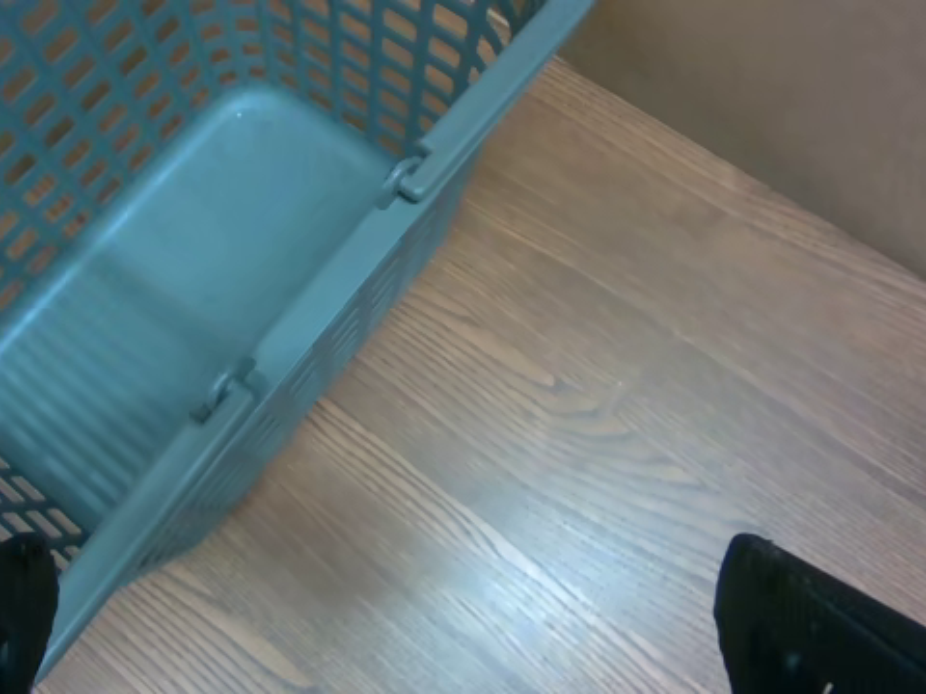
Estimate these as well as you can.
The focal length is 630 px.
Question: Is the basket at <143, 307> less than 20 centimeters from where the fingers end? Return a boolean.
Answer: False

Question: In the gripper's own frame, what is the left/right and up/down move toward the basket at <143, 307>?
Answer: Left 18.3 centimeters, down 11.3 centimeters

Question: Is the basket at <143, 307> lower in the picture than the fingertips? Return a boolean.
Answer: False

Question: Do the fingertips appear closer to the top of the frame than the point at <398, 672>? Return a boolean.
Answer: True

